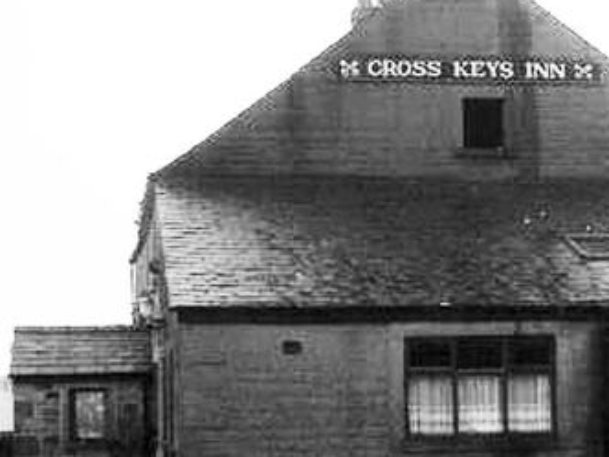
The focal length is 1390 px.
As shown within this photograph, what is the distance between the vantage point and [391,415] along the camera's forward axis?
23.1 metres

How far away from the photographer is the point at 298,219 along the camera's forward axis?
2554cm

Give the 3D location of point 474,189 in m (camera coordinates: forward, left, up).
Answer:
(27.42, -3.35, 0.77)

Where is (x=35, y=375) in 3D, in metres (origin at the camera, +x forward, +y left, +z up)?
(27.08, 5.10, -2.81)

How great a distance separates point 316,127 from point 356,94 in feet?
3.51

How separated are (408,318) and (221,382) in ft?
10.6

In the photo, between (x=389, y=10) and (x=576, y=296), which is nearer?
(x=576, y=296)

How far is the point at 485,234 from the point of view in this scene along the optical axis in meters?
25.4

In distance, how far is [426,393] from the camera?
23.4 metres

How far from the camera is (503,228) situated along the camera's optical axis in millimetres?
25697

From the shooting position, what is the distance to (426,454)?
23.2 meters

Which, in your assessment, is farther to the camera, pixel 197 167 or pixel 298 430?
pixel 197 167

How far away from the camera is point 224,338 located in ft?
74.2

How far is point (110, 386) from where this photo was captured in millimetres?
27886

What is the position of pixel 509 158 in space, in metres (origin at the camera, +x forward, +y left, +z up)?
(27.94, -4.12, 1.41)

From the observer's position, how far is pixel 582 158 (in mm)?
28118

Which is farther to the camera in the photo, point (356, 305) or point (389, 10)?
point (389, 10)

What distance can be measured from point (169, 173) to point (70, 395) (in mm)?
4761

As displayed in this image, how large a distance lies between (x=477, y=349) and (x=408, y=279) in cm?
167

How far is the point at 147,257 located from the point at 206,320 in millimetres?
11874

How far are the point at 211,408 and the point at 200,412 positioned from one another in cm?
19
